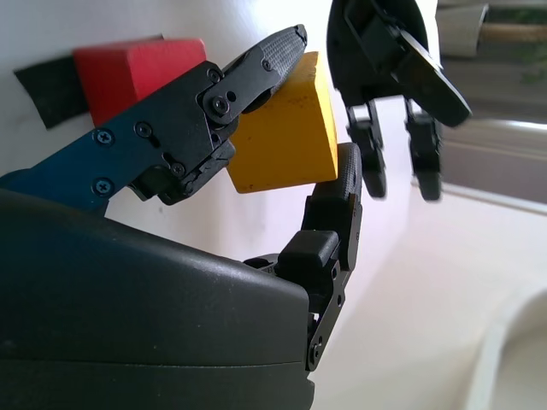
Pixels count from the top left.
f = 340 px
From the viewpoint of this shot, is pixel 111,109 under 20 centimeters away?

Yep

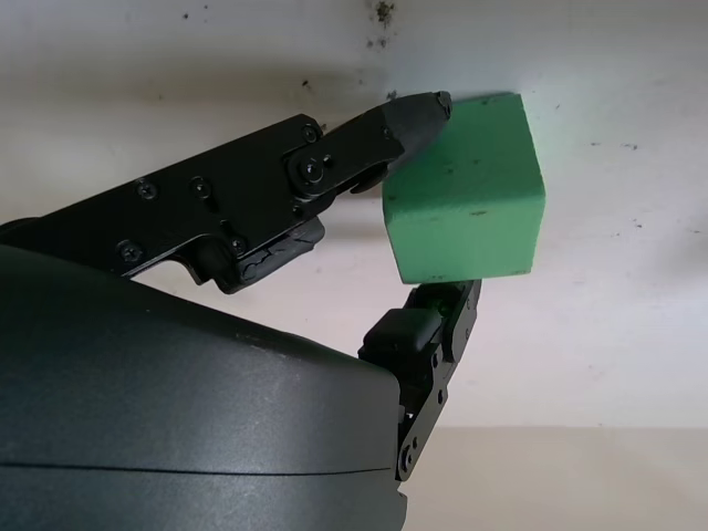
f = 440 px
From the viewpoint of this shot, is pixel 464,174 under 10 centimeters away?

Nope

